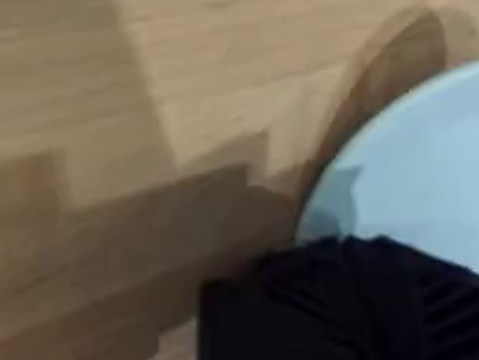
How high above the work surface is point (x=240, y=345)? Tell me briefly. It's 4.3 cm up.
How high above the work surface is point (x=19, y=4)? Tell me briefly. It's 0.0 cm up.
